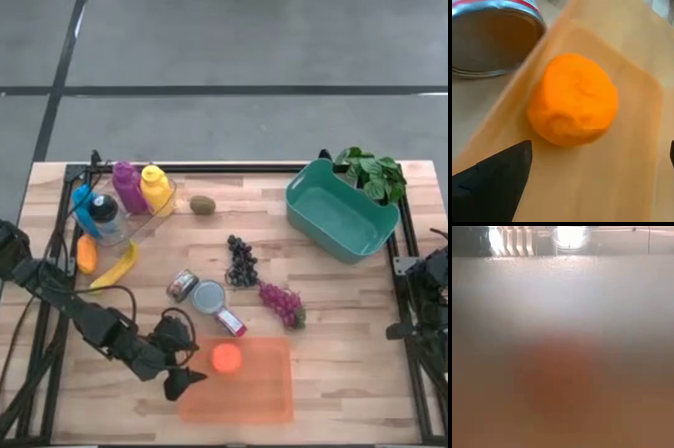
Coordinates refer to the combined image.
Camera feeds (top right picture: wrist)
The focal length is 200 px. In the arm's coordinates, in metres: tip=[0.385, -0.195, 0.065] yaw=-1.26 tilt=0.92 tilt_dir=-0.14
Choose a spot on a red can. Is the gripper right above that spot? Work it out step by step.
Red can: pixel (478, 28)
Spot straight below the gripper: (550, 169)
Gap right in the image ~ -0.075 m
Gap up in the image ~ 0.068 m
Image right, in the arm's axes = (cos(yaw), sin(yaw)) = (cos(-1.26), sin(-1.26)) = (0.306, -0.952)
Image up, in the arm's axes = (-sin(yaw), cos(yaw)) = (0.952, 0.306)
Move = gap right * image right + gap up * image up = -0.075 * (0.306, -0.952) + 0.068 * (0.952, 0.306) = (0.042, 0.092) m
Goal = tip + move = (0.385, -0.195) + (0.042, 0.092) = (0.427, -0.103) m
Length of the move = sqrt(0.042**2 + 0.092**2) = 0.101 m
Lined up (within 0.02 m)? 0.101 >= 0.02, so no
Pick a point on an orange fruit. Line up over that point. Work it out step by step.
Orange fruit: pixel (573, 100)
Spot straight below the gripper: (550, 169)
Gap right in the image ~ -0.006 m (as if seen from straight overhead; perspective puts the point's pixel right of the landing spot)
Gap up in the image ~ 0.039 m
Image right, in the arm's axes = (cos(yaw), sin(yaw)) = (cos(-1.26), sin(-1.26)) = (0.306, -0.952)
Image up, in the arm's axes = (-sin(yaw), cos(yaw)) = (0.952, 0.306)
Move = gap right * image right + gap up * image up = -0.006 * (0.306, -0.952) + 0.039 * (0.952, 0.306) = (0.035, 0.018) m
Goal = tip + move = (0.385, -0.195) + (0.035, 0.018) = (0.420, -0.177) m
Length of the move = sqrt(0.035**2 + 0.018**2) = 0.039 m
Lined up to begin with (within 0.02 m)? 0.039 >= 0.02, so no
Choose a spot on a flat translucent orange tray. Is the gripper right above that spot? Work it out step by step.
Flat translucent orange tray: pixel (644, 153)
Spot straight below the gripper: (550, 169)
Gap right in the image ~ 0.113 m
Gap up in the image ~ 0.027 m
Image right, in the arm's axes = (cos(yaw), sin(yaw)) = (cos(-1.26), sin(-1.26)) = (0.306, -0.952)
Image up, in the arm's axes = (-sin(yaw), cos(yaw)) = (0.952, 0.306)
Move = gap right * image right + gap up * image up = 0.113 * (0.306, -0.952) + 0.027 * (0.952, 0.306) = (0.060, -0.099) m
Goal = tip + move = (0.385, -0.195) + (0.060, -0.099) = (0.445, -0.294) m
Length of the move = sqrt(0.060**2 + (-0.099)**2) = 0.116 m
Lined up (within 0.02 m)? 0.116 >= 0.02, so no
